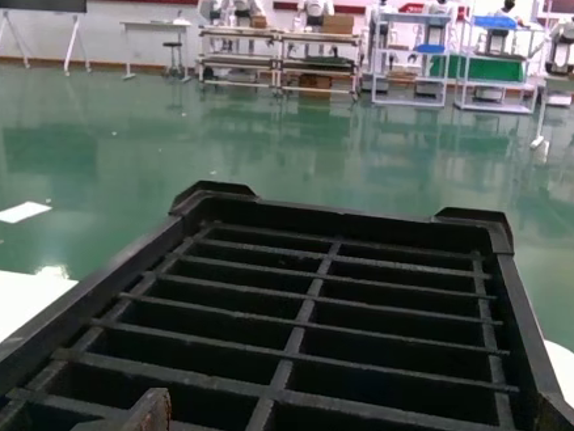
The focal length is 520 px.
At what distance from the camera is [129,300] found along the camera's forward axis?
0.426 m

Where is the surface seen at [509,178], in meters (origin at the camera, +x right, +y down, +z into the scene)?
(1.633, -0.270, 3.664)

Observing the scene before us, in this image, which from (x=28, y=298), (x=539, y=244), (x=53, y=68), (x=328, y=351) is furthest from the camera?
(x=53, y=68)

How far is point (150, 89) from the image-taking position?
614.8 centimetres

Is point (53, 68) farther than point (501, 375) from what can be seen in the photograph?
Yes

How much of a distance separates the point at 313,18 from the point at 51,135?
3.177 meters

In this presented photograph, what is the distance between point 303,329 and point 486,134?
4946 millimetres

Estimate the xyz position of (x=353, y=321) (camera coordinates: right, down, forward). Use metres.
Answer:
(0.053, 0.084, 0.414)

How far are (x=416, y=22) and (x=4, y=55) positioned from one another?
5586mm

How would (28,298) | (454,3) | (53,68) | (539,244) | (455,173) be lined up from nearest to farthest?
(28,298)
(539,244)
(455,173)
(454,3)
(53,68)

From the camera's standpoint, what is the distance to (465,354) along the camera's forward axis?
0.352 meters

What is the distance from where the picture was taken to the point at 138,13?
6708 millimetres

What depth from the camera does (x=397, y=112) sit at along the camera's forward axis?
5.694m

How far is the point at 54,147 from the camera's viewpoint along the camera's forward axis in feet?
13.067

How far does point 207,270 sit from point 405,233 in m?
0.200

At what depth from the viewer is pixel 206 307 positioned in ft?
1.481

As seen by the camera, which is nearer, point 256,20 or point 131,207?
point 131,207

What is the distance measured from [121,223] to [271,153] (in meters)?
1.513

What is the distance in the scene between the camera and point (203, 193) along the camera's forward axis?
57.6 centimetres

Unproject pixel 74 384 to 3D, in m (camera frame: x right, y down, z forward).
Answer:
(-0.140, 0.111, 0.354)

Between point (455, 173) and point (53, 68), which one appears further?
point (53, 68)

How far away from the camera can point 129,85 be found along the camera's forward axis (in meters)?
6.328

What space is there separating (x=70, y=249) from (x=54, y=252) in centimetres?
6.6
